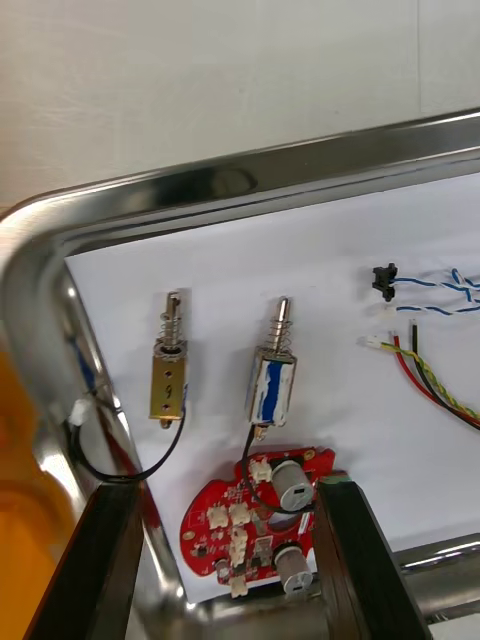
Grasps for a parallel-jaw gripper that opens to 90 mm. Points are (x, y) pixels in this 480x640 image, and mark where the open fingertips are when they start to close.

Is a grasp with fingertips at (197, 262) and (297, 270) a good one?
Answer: No

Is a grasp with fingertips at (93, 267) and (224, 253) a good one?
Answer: No

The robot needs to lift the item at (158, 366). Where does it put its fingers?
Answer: [[125, 349], [213, 353]]

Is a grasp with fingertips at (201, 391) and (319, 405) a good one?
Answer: Yes

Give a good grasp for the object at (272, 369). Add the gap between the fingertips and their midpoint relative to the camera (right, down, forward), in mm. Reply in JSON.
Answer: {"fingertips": [[224, 367], [311, 374]], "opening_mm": 39, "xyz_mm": [17, 26, 170]}

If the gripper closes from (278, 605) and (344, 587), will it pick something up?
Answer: No

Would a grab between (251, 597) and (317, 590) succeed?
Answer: No

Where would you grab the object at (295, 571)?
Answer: [[257, 576], [327, 556]]

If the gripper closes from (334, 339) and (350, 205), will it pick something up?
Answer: No

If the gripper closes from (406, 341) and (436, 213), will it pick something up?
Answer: No

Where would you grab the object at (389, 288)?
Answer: [[381, 322], [383, 232]]

